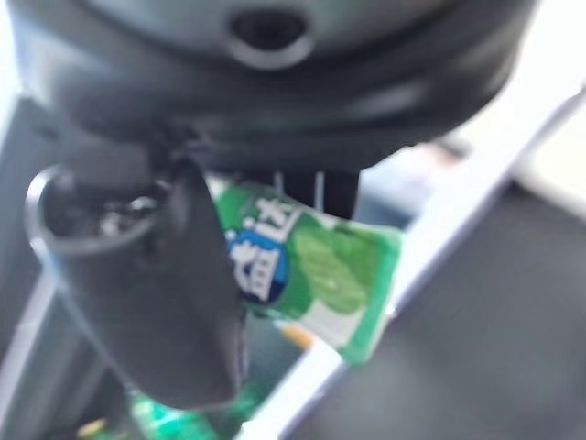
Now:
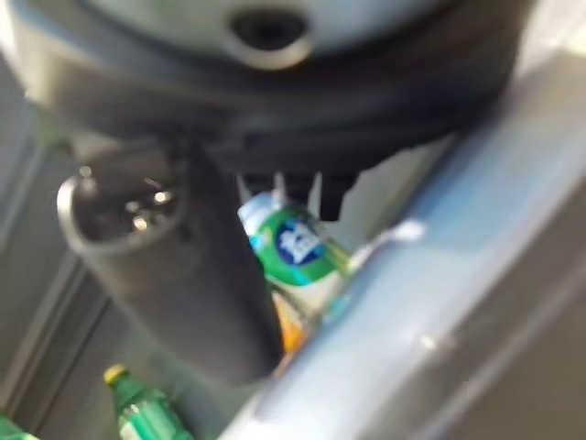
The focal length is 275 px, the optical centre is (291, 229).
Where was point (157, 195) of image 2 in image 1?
moved
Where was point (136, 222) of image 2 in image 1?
moved
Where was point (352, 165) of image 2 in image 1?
on the gripper
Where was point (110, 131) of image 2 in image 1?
on the gripper
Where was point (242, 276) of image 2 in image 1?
on the gripper
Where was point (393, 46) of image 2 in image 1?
on the gripper
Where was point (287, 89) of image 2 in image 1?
on the gripper
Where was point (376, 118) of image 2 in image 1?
on the gripper
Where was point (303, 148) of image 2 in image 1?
on the gripper
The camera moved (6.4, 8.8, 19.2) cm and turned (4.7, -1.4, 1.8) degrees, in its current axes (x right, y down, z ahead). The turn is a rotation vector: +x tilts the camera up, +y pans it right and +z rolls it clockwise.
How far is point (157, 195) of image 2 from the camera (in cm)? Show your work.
Match in image 1: it moved, so can't triangulate
Depth ≈ 5.3 cm
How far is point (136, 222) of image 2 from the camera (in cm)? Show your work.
Match in image 1: it moved, so can't triangulate
Depth ≈ 5.4 cm
